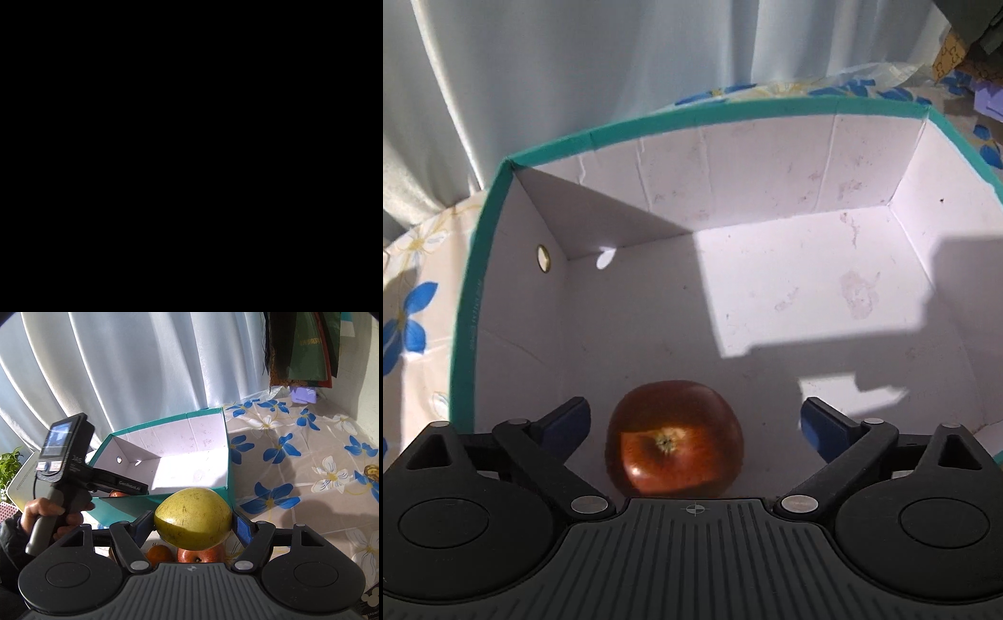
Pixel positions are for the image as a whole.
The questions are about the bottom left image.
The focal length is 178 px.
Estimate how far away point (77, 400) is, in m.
0.458
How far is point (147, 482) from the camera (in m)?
0.407
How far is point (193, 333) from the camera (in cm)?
40.3
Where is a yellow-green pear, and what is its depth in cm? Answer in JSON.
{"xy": [193, 522], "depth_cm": 11.3}
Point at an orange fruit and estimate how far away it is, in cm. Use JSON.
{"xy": [159, 554], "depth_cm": 23.9}
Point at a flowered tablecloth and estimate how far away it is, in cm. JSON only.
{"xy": [296, 459], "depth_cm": 32.9}
